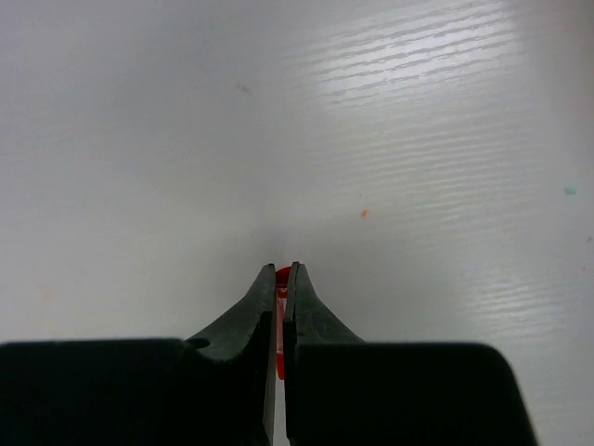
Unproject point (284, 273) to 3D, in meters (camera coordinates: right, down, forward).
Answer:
(-0.005, 0.017, 0.133)

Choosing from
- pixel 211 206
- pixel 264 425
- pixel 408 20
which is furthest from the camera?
pixel 211 206

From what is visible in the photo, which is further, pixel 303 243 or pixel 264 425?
pixel 303 243

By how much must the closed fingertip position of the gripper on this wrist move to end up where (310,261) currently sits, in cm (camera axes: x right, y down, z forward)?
(1.0, -0.3, 1.8)

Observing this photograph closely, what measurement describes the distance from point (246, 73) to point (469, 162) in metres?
0.101

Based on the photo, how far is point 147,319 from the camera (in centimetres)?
18.2

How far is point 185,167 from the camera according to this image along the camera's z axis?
16.7 centimetres

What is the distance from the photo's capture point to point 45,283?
187 mm

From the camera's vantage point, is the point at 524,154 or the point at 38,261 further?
the point at 38,261

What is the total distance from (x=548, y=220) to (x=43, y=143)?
0.231 metres

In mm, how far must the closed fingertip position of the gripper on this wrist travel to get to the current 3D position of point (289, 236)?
22

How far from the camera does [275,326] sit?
0.310 feet

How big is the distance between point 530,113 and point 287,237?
112 mm

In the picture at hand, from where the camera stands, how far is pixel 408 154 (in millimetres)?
154

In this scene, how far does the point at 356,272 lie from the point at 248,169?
6.7cm

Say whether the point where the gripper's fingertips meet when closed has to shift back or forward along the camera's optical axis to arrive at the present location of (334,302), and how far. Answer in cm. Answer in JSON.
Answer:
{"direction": "forward", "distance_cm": 1.9}

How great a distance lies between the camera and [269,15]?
5.99 inches

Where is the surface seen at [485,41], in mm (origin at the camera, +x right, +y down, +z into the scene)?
(74, -73, 143)

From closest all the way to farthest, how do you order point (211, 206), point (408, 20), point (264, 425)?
point (264, 425)
point (408, 20)
point (211, 206)

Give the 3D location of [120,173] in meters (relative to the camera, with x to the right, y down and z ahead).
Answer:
(-0.084, -0.025, 0.172)

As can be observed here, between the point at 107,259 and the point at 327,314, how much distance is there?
134mm

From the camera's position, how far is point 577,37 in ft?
0.454

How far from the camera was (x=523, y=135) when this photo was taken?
14.6cm

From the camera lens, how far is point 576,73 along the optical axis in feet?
0.460

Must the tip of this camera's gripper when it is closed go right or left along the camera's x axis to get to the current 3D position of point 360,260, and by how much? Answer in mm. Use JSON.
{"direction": "right", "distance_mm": 33}

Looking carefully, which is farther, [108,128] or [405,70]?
[108,128]

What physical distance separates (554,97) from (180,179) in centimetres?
16.0
